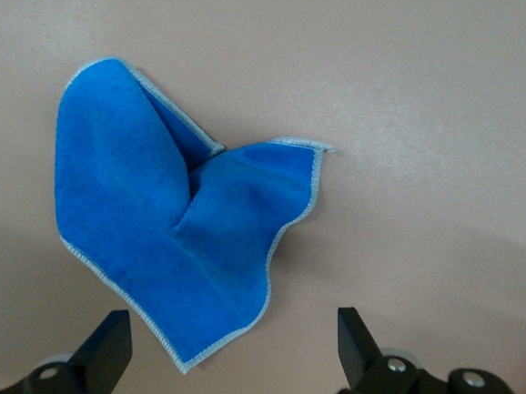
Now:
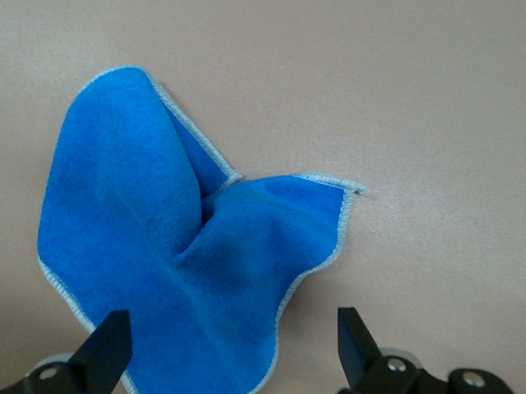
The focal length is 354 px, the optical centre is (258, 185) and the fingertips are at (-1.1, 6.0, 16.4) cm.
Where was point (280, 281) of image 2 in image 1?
[266, 234]
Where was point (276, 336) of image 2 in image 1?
[267, 278]
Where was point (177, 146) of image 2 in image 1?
[161, 131]
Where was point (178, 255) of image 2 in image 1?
[173, 227]
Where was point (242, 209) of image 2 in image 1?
[223, 181]
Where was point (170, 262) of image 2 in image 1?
[168, 233]
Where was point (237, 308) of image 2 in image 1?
[230, 262]
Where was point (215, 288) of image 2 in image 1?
[208, 249]
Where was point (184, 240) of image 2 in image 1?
[177, 214]
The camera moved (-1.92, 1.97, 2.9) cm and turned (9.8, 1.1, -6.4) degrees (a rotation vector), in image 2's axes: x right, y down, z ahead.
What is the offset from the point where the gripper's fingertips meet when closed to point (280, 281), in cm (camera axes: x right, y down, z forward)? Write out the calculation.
Match in image 1: (266, 234)
Lens distortion: small
Corrected for the turn = (266, 234) rotated by (-9.8, -1.1, 6.4) degrees = (250, 298)
Parallax in x = 250 - 280 = -30 px
Pixels from centre = 250 - 258 = -8 px
Depth = (focal length * move right - pixels from centre * move ahead) / parallax = (354 * (-1.92) - (-8) * 2.9) / (-30) = (-679.68 - (-23.2)) / (-30) = -656.48 / (-30) = 21.9 cm
Right of the camera = (x - centre x) * depth / focal length = (280 - 258) * 21.9 / 354 = 1.4 cm
Down from the camera = (y - centre y) * depth / focal length = (281 - 185) * 21.9 / 354 = 5.9 cm
From the fingertips = (right, down, depth) - fingertips = (1.4, 5.9, 21.9) - (-1.1, 6.0, 16.4) = (2.5, -0.1, 5.5) cm
Between the fingers? no
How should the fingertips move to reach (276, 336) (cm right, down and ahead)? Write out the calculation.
Match in image 1: (267, 278)
Lens distortion: small
Corrected for the turn = (267, 278) rotated by (-9.8, -1.1, 6.4) degrees = (246, 346)
Parallax in x = 246 - 276 = -30 px
Pixels from centre = 246 - 258 = -12 px
Depth = (focal length * move right - pixels from centre * move ahead) / parallax = (354 * (-1.92) - (-12) * 2.9) / (-30) = (-679.68 - (-34.8)) / (-30) = -644.88 / (-30) = 21.5 cm
Right of the camera = (x - centre x) * depth / focal length = (276 - 258) * 21.5 / 354 = 1.1 cm
Down from the camera = (y - centre y) * depth / focal length = (336 - 185) * 21.5 / 354 = 9.2 cm
From the fingertips = (right, down, depth) - fingertips = (1.1, 9.2, 21.5) - (-1.1, 6.0, 16.4) = (2.2, 3.2, 5.1) cm
Between the fingers? no
